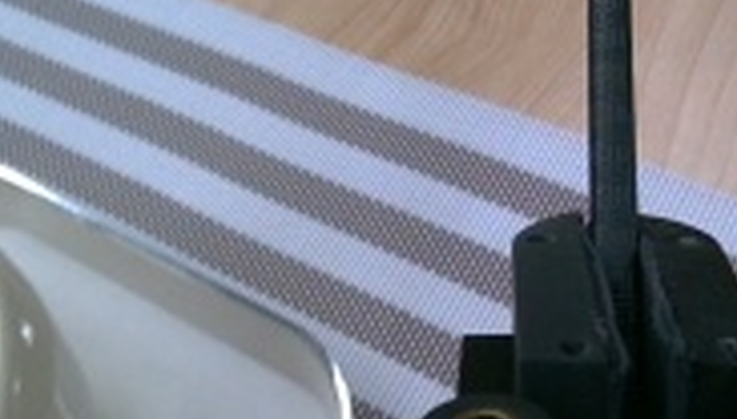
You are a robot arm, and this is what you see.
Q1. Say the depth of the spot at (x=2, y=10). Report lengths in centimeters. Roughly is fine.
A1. 30

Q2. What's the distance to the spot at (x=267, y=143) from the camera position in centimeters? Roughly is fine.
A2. 24

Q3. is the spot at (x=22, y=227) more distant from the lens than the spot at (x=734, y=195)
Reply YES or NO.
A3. YES

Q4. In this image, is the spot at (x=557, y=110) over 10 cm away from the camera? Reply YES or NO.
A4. YES

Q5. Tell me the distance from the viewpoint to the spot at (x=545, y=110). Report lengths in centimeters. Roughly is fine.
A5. 22

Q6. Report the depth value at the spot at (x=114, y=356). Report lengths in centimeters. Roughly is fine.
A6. 22

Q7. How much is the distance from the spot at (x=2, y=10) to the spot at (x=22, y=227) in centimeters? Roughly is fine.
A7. 9

